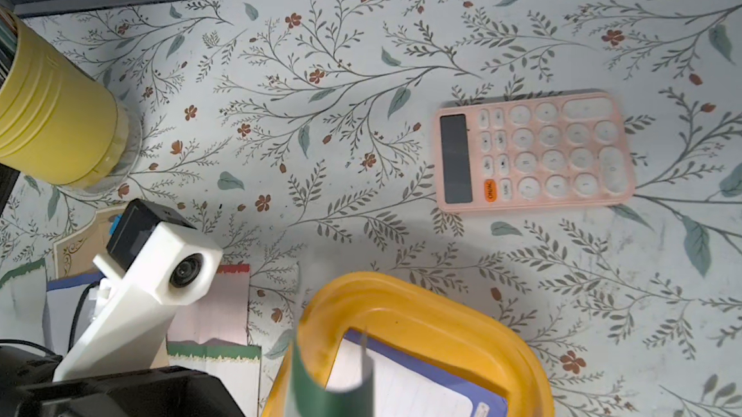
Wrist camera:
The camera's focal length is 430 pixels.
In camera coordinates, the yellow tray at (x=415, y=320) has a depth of 33 centimetres.
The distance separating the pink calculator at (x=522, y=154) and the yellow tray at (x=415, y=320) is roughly 15 centimetres.
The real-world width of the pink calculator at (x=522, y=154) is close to 9 centimetres.
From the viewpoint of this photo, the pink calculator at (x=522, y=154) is 34 centimetres away.
